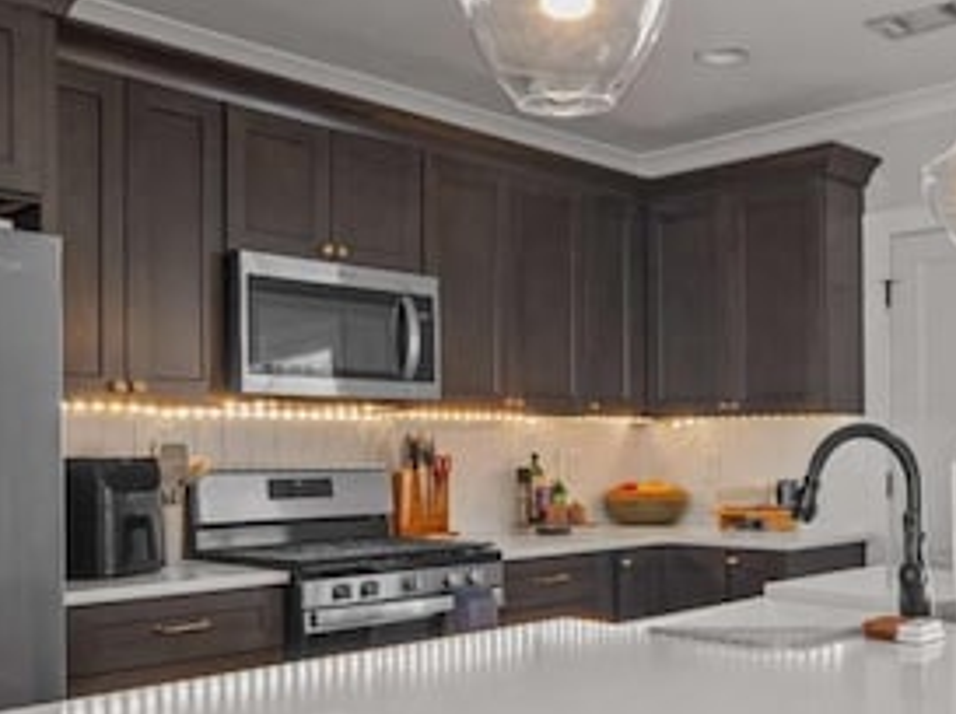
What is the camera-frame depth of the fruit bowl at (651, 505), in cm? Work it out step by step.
Edge pixels: (601, 502), (690, 502)
Actual span across the view ≈ 37.7 cm
Span in pixels = 690 - 601 = 89 px
Focal length ≈ 1210 px
Depth = focal length × actual span / span in pixels = 1210 × 37.7 / 89 = 512.6 cm
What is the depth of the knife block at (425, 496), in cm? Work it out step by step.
Edge pixels: (422, 467), (422, 538)
Actual span across the view ≈ 26.2 cm
Span in pixels = 538 - 467 = 71 px
Depth = focal length × actual span / span in pixels = 1210 × 26.2 / 71 = 446.5 cm
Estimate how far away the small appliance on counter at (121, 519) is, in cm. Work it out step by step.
Edge pixels: (115, 457), (115, 579)
Actual span across the view ≈ 32.9 cm
Span in pixels = 579 - 457 = 122 px
Depth = focal length × actual span / span in pixels = 1210 × 32.9 / 122 = 326.3 cm
